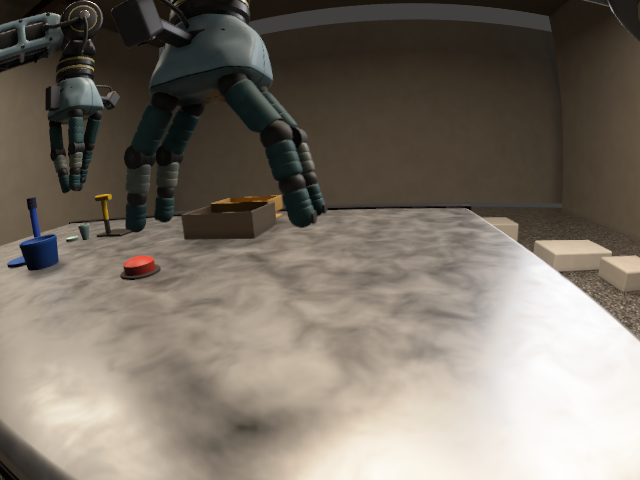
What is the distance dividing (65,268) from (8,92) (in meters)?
4.764

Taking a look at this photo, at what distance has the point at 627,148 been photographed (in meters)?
2.920

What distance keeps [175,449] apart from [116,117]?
21.231 ft

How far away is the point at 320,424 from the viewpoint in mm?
165

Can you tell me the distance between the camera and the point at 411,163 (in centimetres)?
634.3

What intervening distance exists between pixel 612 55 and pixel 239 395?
18.781 ft

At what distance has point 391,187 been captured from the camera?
21.484 ft

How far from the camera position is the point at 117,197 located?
5.100 meters

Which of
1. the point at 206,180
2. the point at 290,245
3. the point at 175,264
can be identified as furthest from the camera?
the point at 206,180

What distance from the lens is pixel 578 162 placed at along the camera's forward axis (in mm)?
4321

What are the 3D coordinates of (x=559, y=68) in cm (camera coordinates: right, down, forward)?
(456.5, -326.9, 434.2)

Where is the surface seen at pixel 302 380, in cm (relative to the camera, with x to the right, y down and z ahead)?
(-1.2, 9.6, 20.7)

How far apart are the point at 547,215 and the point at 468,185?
1931 millimetres

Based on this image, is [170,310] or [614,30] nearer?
[170,310]

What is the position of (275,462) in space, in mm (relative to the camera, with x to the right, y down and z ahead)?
(-23, 114, 138)

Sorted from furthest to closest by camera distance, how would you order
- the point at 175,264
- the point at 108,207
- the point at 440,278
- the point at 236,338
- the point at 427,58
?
the point at 427,58
the point at 108,207
the point at 175,264
the point at 440,278
the point at 236,338

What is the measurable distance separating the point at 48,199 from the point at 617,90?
27.824 ft

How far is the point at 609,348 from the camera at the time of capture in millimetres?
178

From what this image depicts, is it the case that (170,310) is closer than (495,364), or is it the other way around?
(495,364)

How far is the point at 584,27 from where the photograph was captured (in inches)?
125.12

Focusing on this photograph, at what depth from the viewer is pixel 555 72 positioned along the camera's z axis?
201.79 inches

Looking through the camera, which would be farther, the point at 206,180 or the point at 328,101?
the point at 206,180

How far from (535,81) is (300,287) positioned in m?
7.644
